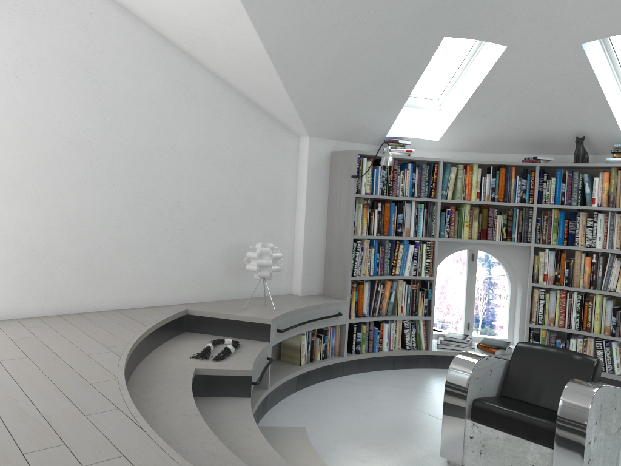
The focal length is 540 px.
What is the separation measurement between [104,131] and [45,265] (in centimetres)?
101

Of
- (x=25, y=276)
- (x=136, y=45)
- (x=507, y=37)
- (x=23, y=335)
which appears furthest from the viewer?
(x=507, y=37)

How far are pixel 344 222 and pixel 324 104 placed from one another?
43.1 inches

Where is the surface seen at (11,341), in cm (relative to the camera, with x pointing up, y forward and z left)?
(-70, 302, 168)

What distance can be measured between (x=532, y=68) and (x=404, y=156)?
1.33 m

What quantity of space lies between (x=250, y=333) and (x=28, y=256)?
63.2 inches

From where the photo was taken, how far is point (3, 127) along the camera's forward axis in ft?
11.3

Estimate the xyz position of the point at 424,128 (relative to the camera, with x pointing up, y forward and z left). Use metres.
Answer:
(0.89, 5.39, -1.15)

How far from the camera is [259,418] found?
12.4 ft

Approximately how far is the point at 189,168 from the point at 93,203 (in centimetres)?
80

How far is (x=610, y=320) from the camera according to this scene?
15.8ft

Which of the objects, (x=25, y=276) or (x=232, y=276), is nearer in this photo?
(x=25, y=276)

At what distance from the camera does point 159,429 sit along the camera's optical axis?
2.39 meters

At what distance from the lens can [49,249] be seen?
3663 millimetres

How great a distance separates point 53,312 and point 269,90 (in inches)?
90.3

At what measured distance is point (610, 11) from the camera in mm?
3900

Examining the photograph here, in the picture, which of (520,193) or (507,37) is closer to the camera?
(507,37)

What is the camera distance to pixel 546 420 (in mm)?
2944

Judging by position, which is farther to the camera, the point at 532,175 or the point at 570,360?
the point at 532,175

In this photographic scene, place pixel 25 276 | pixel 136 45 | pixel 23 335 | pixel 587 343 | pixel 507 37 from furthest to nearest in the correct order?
pixel 587 343, pixel 507 37, pixel 136 45, pixel 25 276, pixel 23 335

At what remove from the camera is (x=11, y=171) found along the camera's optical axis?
3.49 metres

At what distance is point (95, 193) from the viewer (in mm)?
3842

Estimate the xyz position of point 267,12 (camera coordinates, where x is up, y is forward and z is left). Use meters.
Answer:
(1.31, 3.44, 0.27)
